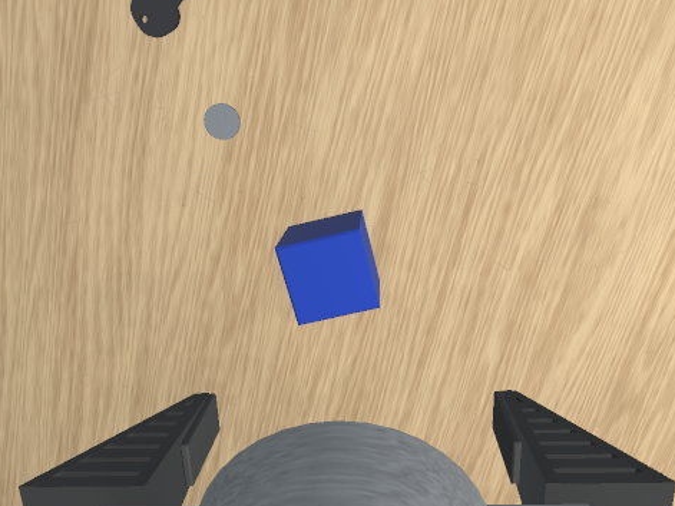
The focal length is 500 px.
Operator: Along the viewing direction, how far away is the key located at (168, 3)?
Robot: 26.6 centimetres
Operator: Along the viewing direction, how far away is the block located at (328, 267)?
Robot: 26.1 centimetres
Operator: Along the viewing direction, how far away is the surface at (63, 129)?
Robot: 29.5 centimetres
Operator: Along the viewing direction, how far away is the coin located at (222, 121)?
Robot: 28.4 centimetres
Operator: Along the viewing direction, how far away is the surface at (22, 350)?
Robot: 34.3 centimetres
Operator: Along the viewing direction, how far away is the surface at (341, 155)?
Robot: 28.7 centimetres
